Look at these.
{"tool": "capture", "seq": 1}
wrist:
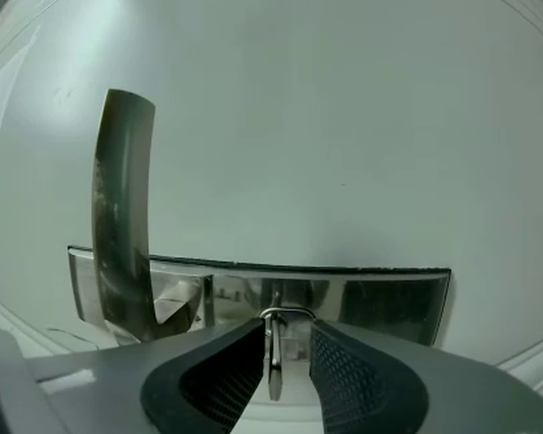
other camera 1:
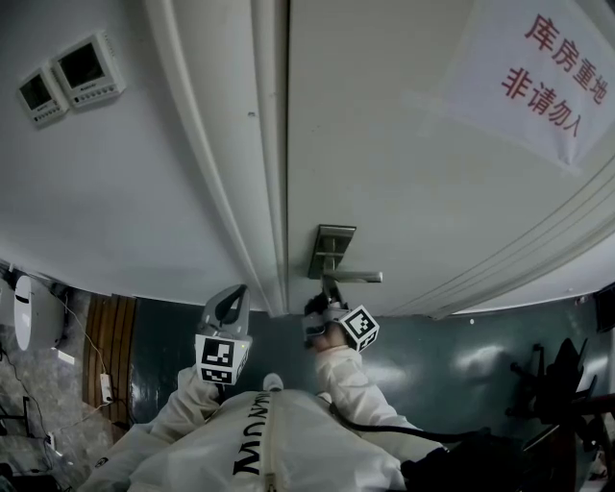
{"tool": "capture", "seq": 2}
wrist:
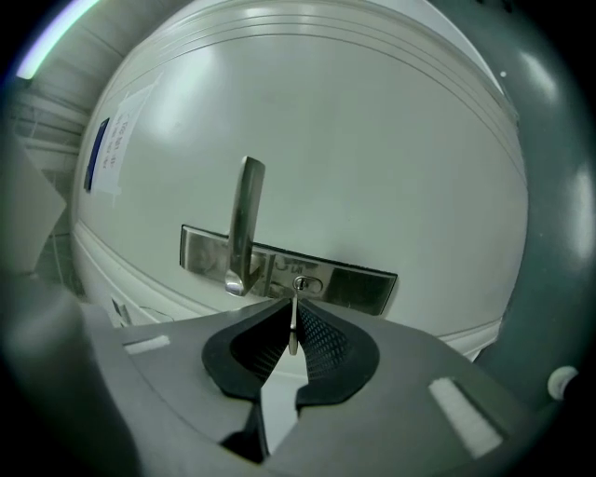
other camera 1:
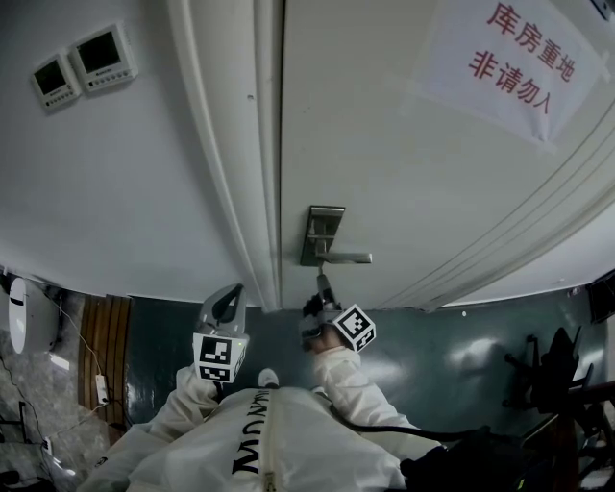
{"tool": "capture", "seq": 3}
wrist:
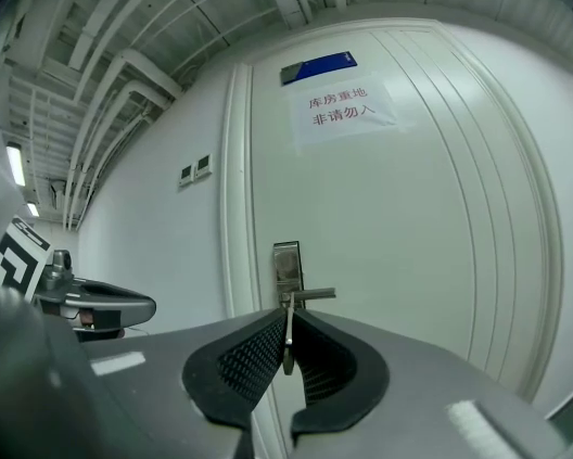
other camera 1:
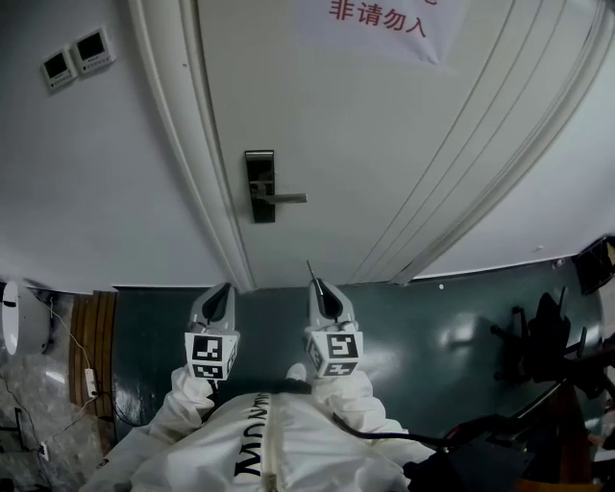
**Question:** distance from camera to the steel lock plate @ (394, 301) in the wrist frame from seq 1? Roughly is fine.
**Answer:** About 0.11 metres from the camera.

